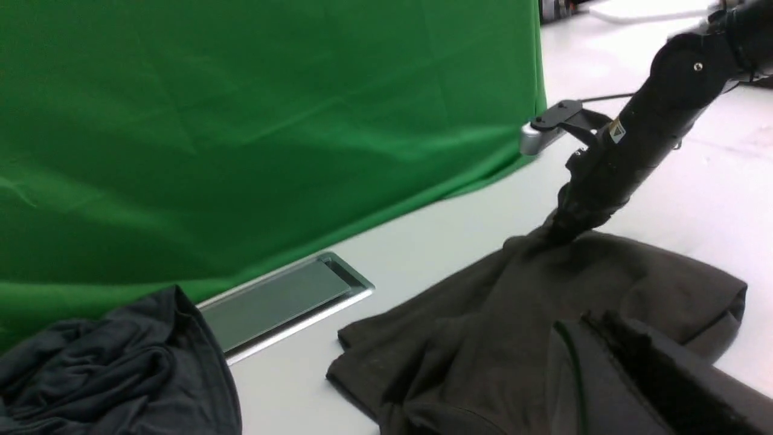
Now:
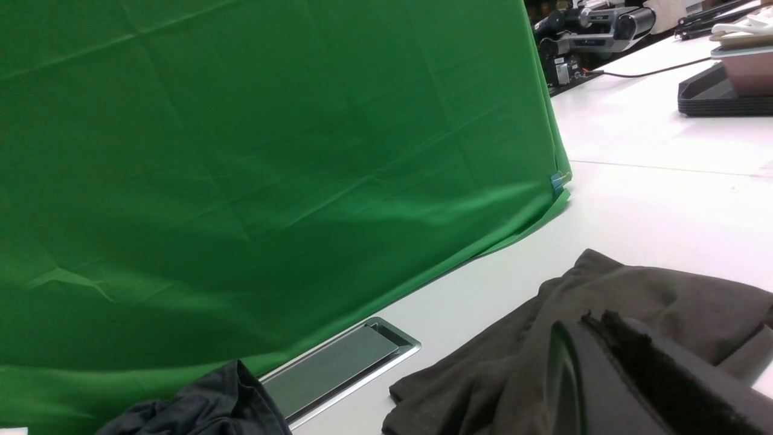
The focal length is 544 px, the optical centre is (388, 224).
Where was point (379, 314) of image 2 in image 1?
[333, 249]
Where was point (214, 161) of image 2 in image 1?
[162, 58]
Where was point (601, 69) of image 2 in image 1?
[587, 8]
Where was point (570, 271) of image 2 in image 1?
[538, 232]
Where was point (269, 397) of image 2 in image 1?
[207, 328]
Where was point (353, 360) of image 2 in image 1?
[301, 296]
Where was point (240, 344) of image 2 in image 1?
[179, 267]
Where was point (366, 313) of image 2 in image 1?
[320, 247]
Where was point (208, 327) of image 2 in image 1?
[144, 246]
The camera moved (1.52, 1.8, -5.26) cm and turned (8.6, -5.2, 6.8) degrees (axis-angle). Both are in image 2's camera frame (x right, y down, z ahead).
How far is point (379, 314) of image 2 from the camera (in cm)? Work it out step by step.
In image 1: (333, 249)
Lens distortion: small
Corrected for the turn = (333, 249) rotated by (-8.6, 5.2, -6.8) degrees = (390, 335)
Parallax in y = 335 - 314 = 21 px
Pixels from centre = 335 - 224 = 111 px
Depth = (focal length * move down - pixels from centre * move ahead) / parallax = (544 * 1.8 - 111 * (-5.26)) / 21 = (979.2 - (-583.86)) / 21 = 1563.06 / 21 = 74.4 cm
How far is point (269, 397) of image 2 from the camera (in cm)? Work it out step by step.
In image 1: (207, 328)
Lens distortion: small
Corrected for the turn = (207, 328) rotated by (-8.6, 5.2, -6.8) degrees = (272, 430)
Parallax in y = 430 - 397 = 33 px
Pixels from centre = 430 - 224 = 206 px
Depth = (focal length * move down - pixels from centre * move ahead) / parallax = (544 * 1.8 - 206 * (-5.26)) / 33 = (979.2 - (-1083.56)) / 33 = 2062.76 / 33 = 62.5 cm
